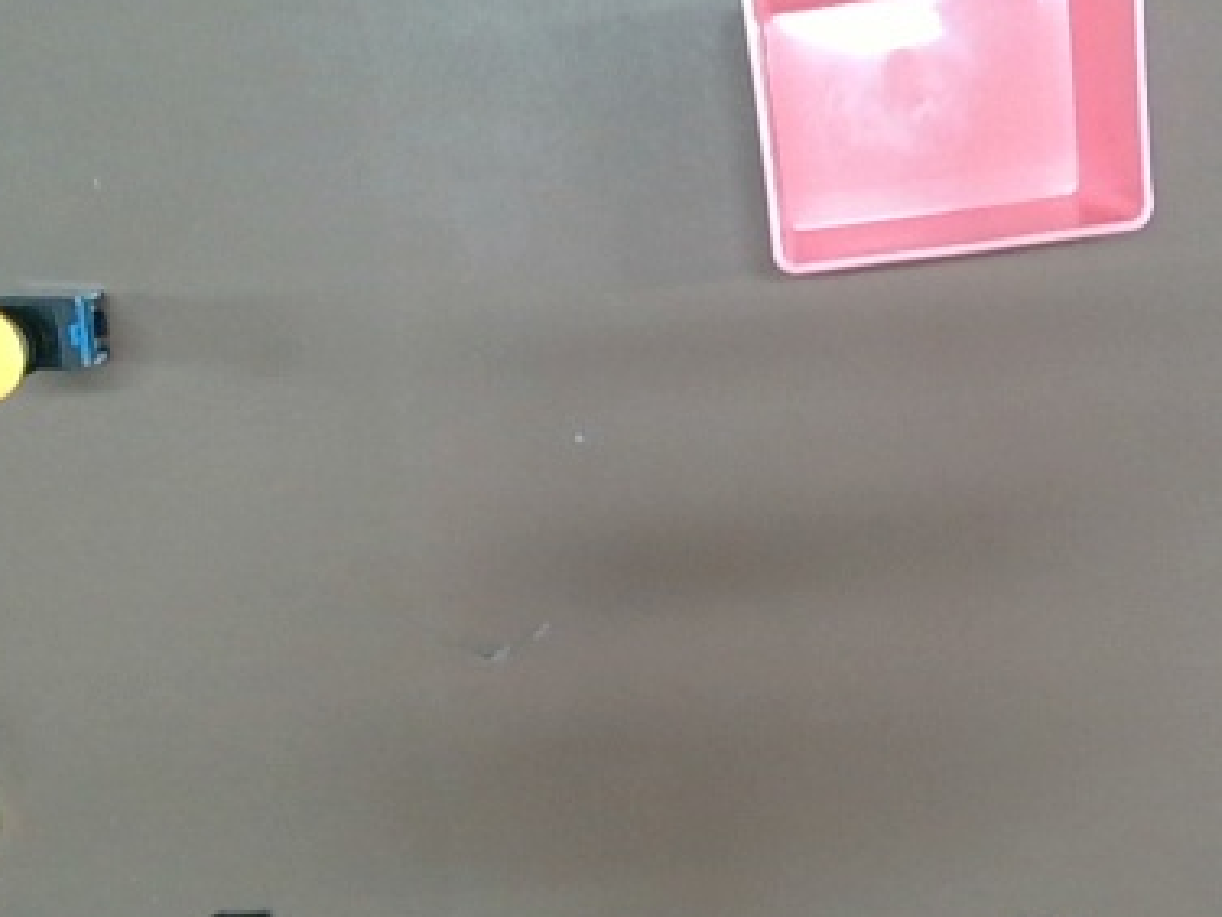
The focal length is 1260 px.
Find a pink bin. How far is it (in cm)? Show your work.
Position in the image: (953, 86)
Edge pixels: (761, 123), (1145, 75)
Size in pixels = √((1145 - 761)² + (123 - 75)²) = 387 px
Real size ≈ 15.3 cm
Distance = focal length × real size / size in pixels = 1260 × 15.3 / 387 = 49.8 cm
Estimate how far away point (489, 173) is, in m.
0.53
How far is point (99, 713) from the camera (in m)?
0.59
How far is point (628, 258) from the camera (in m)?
0.54
